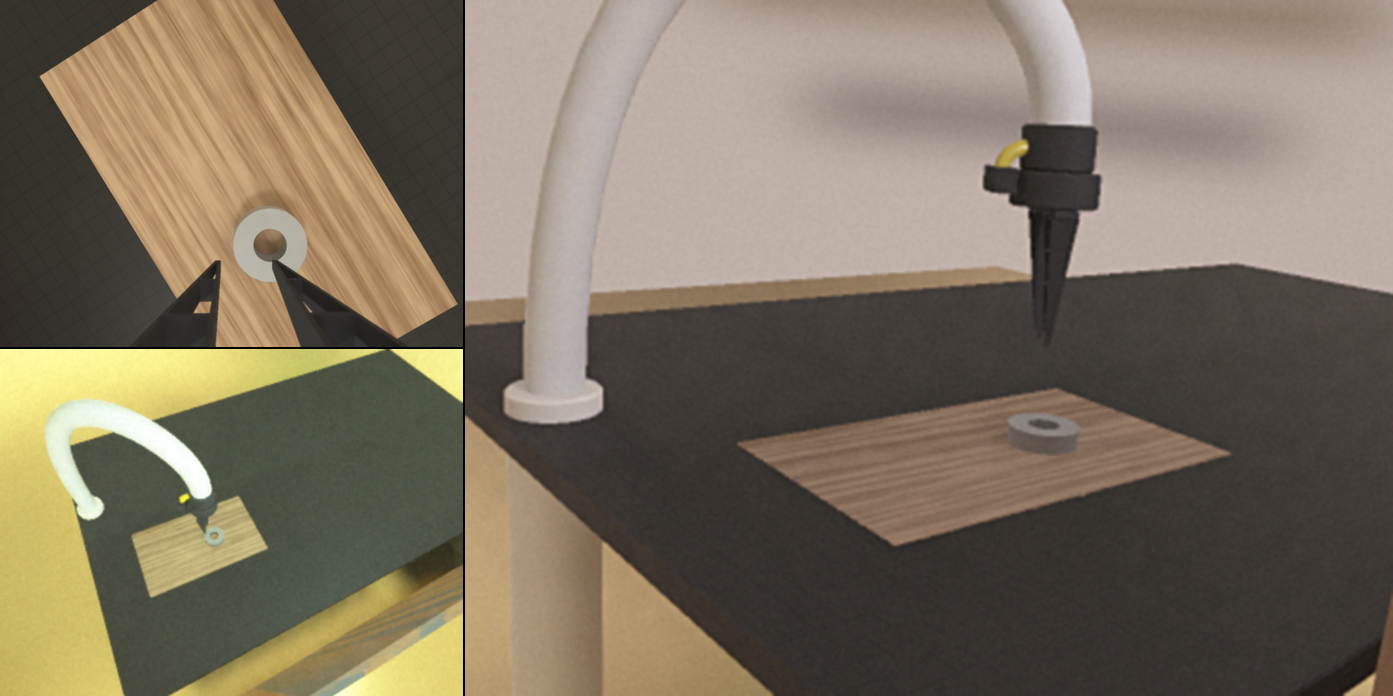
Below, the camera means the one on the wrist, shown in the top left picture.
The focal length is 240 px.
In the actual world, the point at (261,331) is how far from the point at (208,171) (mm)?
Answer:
approx 176 mm
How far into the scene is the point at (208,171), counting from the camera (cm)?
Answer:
24.4 cm from the camera.
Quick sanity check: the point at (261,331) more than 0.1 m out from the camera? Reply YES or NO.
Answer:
YES
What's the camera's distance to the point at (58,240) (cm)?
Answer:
I'd estimate 25.0 cm.
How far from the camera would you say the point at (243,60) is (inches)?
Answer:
The point at (243,60) sits about 9.5 in away.
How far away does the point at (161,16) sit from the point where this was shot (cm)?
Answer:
24.1 cm or so.
